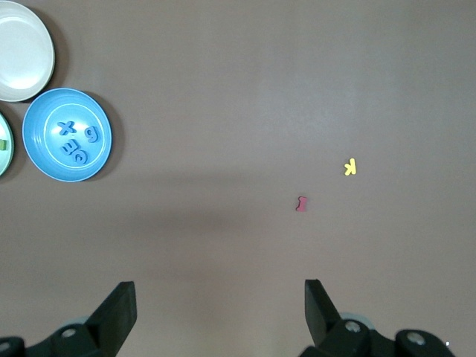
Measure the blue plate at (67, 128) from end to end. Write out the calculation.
Actual span ~ 19.8 cm
Edge pixels: (66, 88), (66, 181)
Span in the image = 181 - 88 = 93 px
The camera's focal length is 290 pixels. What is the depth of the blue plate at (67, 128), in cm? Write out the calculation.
Depth = focal length * actual span / span in the image = 290 * 19.8 / 93 = 61.7 cm
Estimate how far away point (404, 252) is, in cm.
61.6
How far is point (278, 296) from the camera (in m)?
0.651
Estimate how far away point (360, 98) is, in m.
0.579
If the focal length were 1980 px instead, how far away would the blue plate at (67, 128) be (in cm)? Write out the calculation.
Depth = focal length * actual span / span in the image = 1980 * 19.8 / 93 = 421.5 cm
